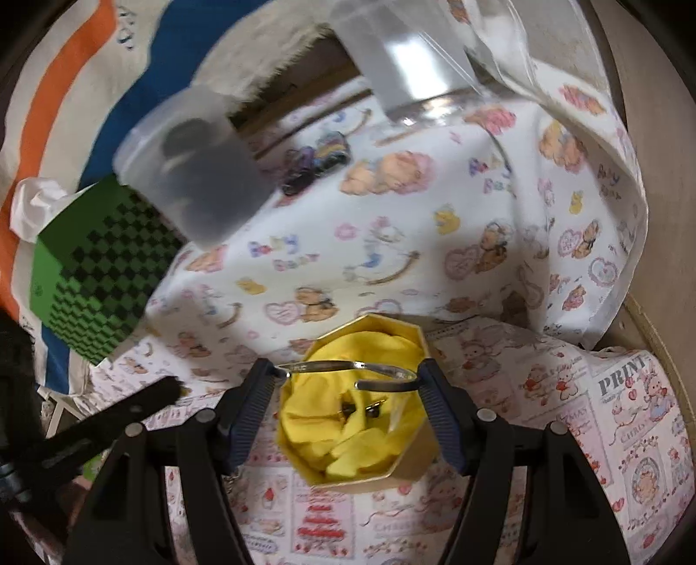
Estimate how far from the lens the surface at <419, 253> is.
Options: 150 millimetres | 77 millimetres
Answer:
150 millimetres
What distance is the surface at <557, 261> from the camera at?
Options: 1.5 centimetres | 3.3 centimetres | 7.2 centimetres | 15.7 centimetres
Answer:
15.7 centimetres
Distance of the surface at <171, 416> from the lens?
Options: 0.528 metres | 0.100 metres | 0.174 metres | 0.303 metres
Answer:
0.303 metres
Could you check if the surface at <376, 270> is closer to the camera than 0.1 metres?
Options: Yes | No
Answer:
No
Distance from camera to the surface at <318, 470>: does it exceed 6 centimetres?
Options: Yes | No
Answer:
Yes
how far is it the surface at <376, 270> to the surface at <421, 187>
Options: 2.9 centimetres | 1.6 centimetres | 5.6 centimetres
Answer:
5.6 centimetres
